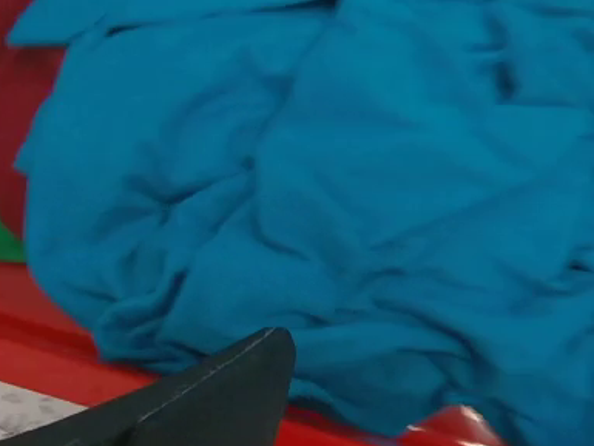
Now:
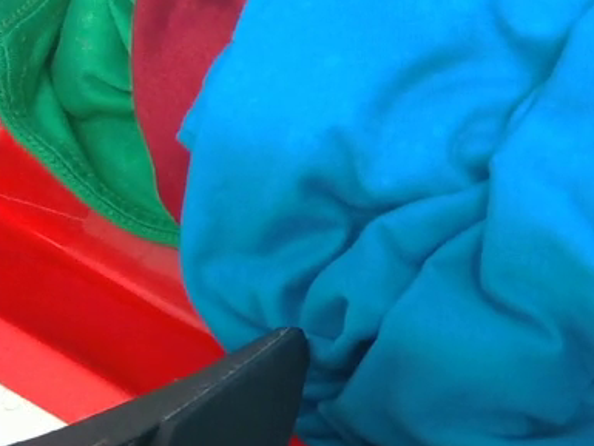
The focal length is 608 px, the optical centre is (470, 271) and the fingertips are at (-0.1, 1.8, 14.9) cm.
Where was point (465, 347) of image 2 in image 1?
[253, 274]
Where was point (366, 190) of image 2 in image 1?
[171, 182]
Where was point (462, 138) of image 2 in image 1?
[232, 143]
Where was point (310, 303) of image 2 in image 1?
[138, 269]
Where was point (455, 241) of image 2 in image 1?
[239, 209]
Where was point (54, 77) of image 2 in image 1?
out of view
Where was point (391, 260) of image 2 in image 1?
[195, 227]
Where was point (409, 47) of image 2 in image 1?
[189, 87]
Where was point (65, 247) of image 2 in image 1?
out of view
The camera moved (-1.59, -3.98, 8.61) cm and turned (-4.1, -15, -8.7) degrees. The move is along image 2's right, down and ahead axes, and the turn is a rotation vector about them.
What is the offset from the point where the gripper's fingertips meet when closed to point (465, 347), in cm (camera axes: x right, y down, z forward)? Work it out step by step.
Match in image 1: (253, 274)
Lens distortion: small
Corrected for the turn = (253, 274) rotated by (4.1, 15, 8.7) degrees = (425, 212)
Parallax in y = 212 - 347 = -135 px
Pixels from centre = 212 - 271 = -59 px
Depth = (focal length · move down - pixels from centre · move ahead) / parallax = (608 · (-3.98) - (-59) · 8.61) / (-135) = (-2419.84 - (-507.99)) / (-135) = -1911.85 / (-135) = 14.2 cm
Right of the camera = (x - centre x) · depth / focal length = (465 - 470) · 14.2 / 608 = -0.1 cm
Down from the camera = (y - centre y) · depth / focal length = (347 - 271) · 14.2 / 608 = 1.8 cm
From the fingertips = (right, down, depth) - fingertips = (-0.1, 1.8, 14.2) - (-0.1, 1.8, 14.9) = (0.0, 0.0, -0.7) cm
Is that point where the fingertips would close? yes
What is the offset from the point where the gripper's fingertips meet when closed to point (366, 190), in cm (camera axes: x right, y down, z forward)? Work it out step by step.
Match in image 1: (171, 182)
Lens distortion: small
Corrected for the turn = (171, 182) rotated by (4.1, 15, 8.7) degrees = (365, 116)
Parallax in y = 116 - 190 = -74 px
Pixels from centre = 116 - 271 = -155 px
Depth = (focal length · move down - pixels from centre · move ahead) / parallax = (608 · (-3.98) - (-155) · 8.61) / (-74) = (-2419.84 - (-1334.55)) / (-74) = -1085.29 / (-74) = 14.7 cm
Right of the camera = (x - centre x) · depth / focal length = (366 - 470) · 14.7 / 608 = -2.5 cm
Down from the camera = (y - centre y) · depth / focal length = (190 - 271) · 14.7 / 608 = -2.0 cm
From the fingertips = (right, down, depth) - fingertips = (-2.5, -2.0, 14.7) - (-0.1, 1.8, 14.9) = (-2.4, -3.8, -0.2) cm
Is that point where the fingertips would close? no
